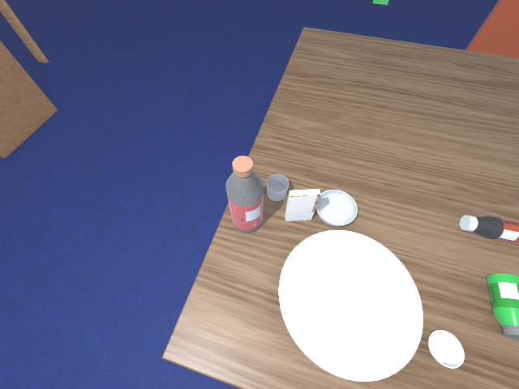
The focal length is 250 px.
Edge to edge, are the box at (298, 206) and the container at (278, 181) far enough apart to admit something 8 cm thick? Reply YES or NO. NO
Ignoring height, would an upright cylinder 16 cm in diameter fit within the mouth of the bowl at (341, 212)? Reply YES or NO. NO
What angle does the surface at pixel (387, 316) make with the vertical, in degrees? 89
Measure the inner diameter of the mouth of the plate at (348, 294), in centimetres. 23
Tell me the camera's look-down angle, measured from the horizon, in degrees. 58
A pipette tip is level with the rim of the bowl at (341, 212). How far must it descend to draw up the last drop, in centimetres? 2
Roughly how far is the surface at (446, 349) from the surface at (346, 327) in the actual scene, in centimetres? 15
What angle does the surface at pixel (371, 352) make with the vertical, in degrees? 67
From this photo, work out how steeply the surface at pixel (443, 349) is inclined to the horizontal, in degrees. 0
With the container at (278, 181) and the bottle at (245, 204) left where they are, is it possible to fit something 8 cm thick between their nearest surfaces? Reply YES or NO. NO
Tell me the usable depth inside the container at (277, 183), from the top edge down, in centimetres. 3
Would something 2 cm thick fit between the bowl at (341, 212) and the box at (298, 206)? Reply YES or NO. NO
